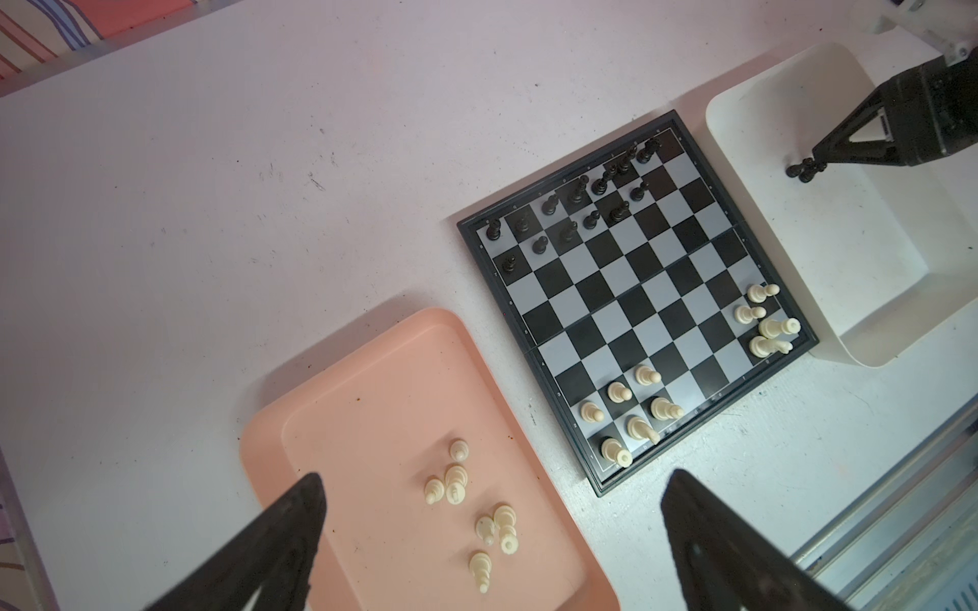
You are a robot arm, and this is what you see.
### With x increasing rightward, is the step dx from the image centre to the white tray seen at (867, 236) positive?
Yes.

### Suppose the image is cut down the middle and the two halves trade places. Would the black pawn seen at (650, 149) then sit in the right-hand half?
No.

